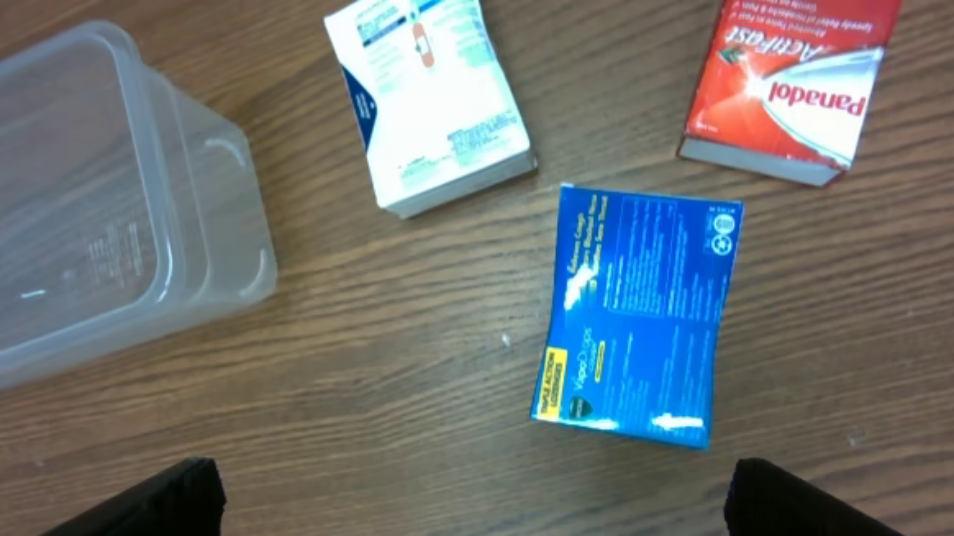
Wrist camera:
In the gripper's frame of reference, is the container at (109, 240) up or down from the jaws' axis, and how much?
4.0 cm down
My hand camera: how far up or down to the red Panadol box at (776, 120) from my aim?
4.4 cm up
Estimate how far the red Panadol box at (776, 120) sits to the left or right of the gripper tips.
13.4 cm right
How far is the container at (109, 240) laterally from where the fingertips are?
23.4 cm left
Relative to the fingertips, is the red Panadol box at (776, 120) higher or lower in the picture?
higher
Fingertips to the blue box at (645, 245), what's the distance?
roughly 17.5 cm
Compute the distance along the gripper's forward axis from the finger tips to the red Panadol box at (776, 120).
roughly 17.1 cm
